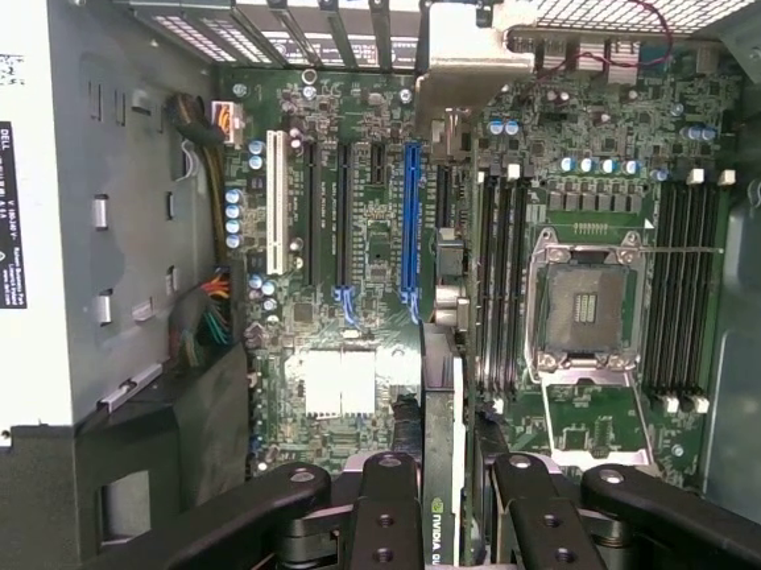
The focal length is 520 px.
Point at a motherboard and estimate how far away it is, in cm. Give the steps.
Location: (575, 221)
Endpoints: (230, 251), (720, 266)
Apparent size = sqrt((720 - 230)^2 + (266 - 251)^2) = 490 px
True size ≈ 31.5 cm
Depth = focal length * true size / apparent size = 520 * 31.5 / 490 = 33.4 cm
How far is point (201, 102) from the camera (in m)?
0.297
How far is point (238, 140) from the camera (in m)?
0.304
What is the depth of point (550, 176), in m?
0.326
